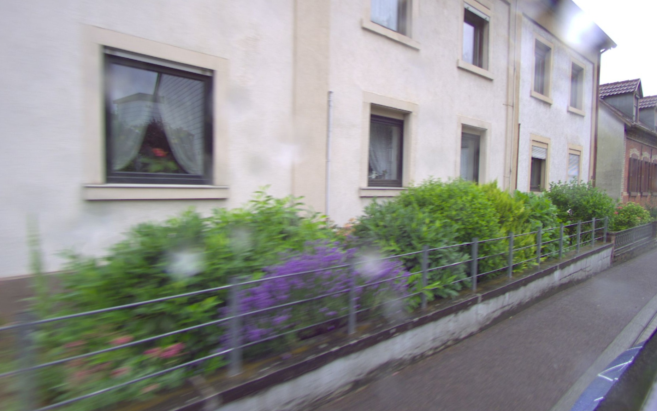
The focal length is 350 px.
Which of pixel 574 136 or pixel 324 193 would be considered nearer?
pixel 324 193

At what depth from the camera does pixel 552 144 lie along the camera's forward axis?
1031 centimetres

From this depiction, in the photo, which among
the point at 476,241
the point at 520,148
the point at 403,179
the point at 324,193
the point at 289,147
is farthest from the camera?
the point at 520,148

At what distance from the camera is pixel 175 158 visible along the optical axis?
4.16 meters

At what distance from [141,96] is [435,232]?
12.0ft

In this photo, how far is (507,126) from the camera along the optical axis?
28.4 feet

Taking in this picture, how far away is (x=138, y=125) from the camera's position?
4.06 m

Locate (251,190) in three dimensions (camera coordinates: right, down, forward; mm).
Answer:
(-1014, -191, 4632)

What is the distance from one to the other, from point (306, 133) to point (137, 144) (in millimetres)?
2163

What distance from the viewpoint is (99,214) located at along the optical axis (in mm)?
3593

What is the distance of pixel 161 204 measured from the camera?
394cm

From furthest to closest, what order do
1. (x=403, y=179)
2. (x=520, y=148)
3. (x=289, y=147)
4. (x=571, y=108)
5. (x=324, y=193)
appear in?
(x=571, y=108)
(x=520, y=148)
(x=403, y=179)
(x=324, y=193)
(x=289, y=147)

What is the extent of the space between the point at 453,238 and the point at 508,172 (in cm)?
565

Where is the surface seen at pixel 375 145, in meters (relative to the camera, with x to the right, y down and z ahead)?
(0.91, -1.11, 6.79)

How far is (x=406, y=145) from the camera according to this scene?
6591 millimetres

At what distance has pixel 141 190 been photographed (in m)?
3.79

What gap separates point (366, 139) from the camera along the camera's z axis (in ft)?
21.1

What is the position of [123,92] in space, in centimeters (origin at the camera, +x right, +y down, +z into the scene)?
(-235, -125, 401)

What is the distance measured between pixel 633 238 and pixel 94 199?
11627mm

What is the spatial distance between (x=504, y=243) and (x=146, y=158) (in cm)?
428

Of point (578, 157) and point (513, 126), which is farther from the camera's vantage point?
point (578, 157)

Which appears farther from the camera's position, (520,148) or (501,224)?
(520,148)

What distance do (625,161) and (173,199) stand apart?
60.4 ft
